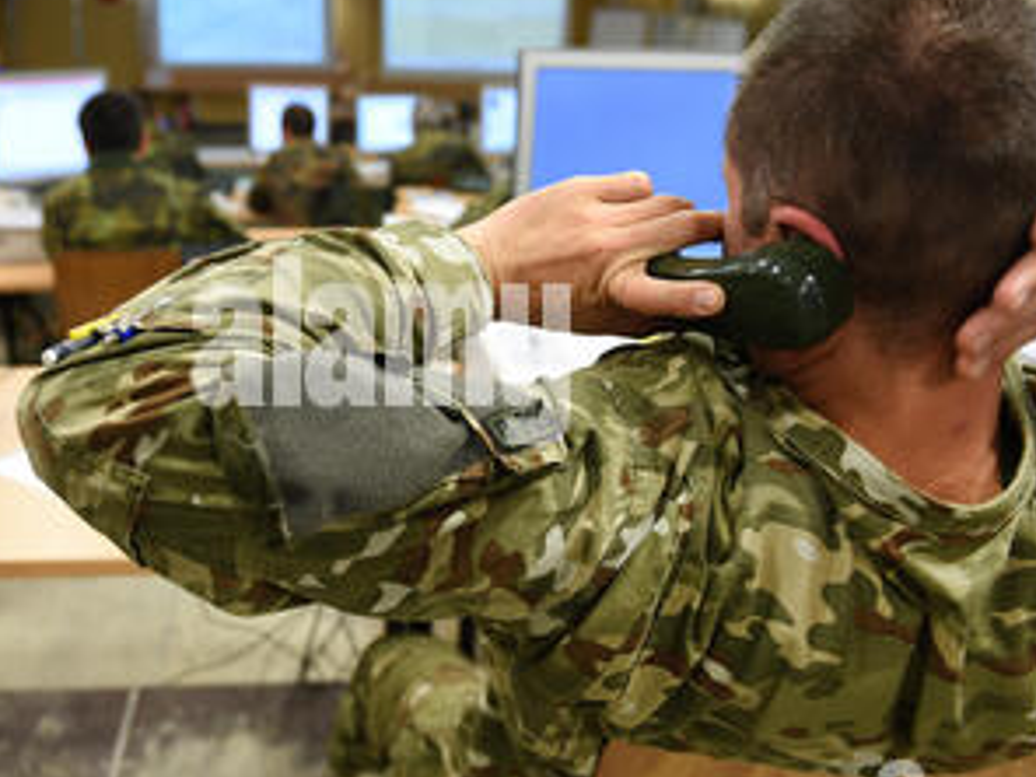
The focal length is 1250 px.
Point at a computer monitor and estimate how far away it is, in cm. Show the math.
Location: (628, 120)
Edge pixels: (519, 110), (722, 127)
Size in the image = sqrt((722 - 519)**2 + (127 - 110)**2) = 204 px
True size ~ 25.4 cm
Depth = focal length * true size / size in the image = 1250 * 25.4 / 204 = 155.6 cm
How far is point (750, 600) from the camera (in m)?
0.764
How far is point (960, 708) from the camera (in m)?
0.787
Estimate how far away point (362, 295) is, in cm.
77.0
